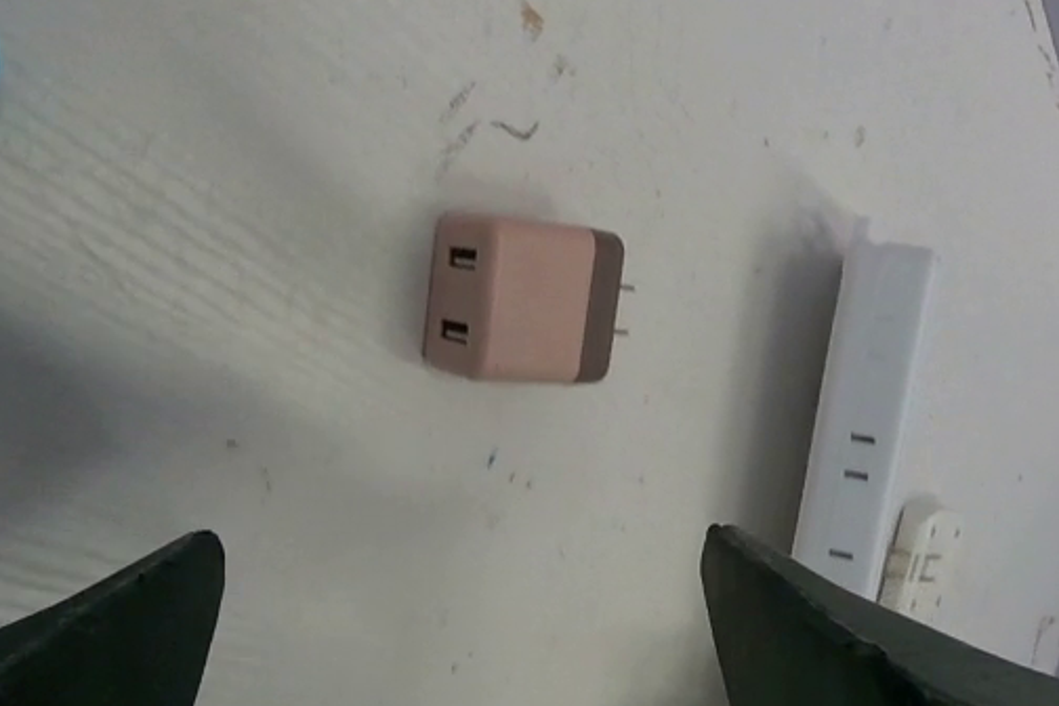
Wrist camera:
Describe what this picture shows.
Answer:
A pink two-port USB wall charger lies on a scuffed white surface between and beyond two dark gripper fingers, with a white power strip on the right.
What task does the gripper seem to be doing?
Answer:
It seems to be moving in to pick up the pink USB charger, which lies ahead of its open jaws.
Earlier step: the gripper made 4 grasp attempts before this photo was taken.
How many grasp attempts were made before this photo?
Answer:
The gripper made 4 grasp attempts.
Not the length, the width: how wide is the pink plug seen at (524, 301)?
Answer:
Just about 5.0 centimeters.
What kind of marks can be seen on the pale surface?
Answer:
It has scattered dark scuffs, specks and small scratches.
